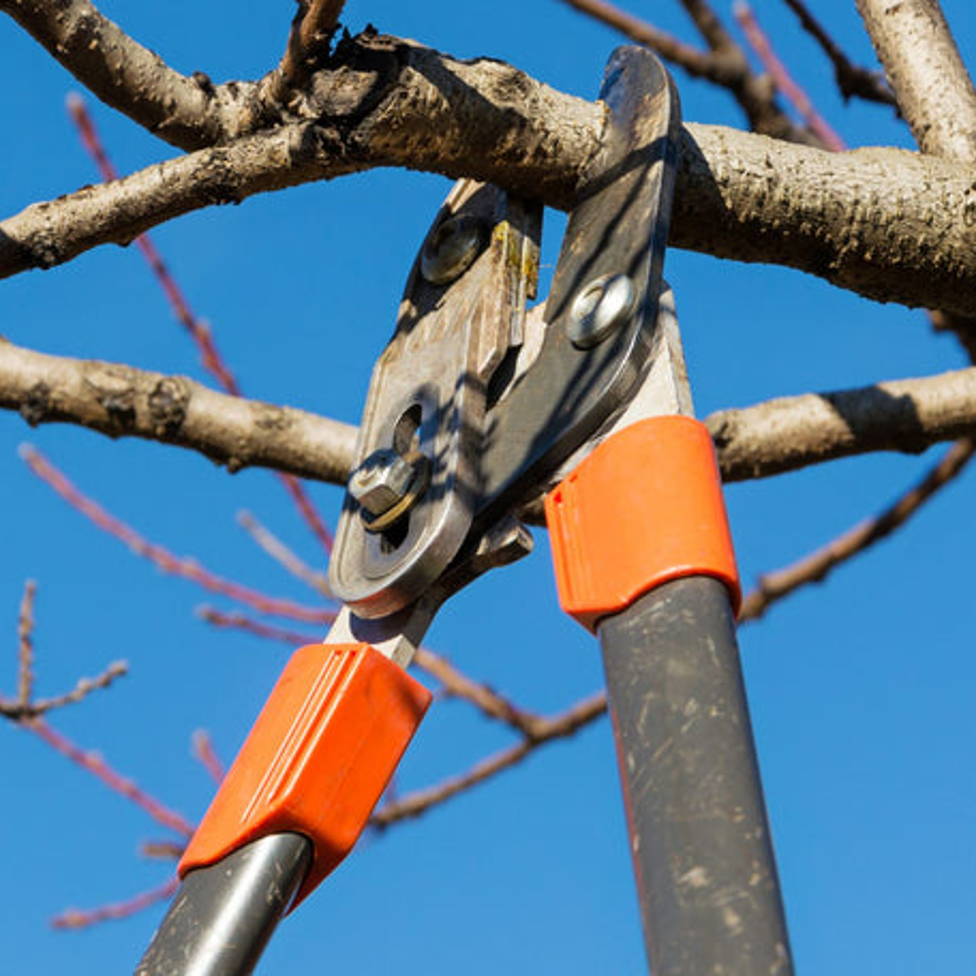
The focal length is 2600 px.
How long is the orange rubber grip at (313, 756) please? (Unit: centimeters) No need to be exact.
6 centimetres
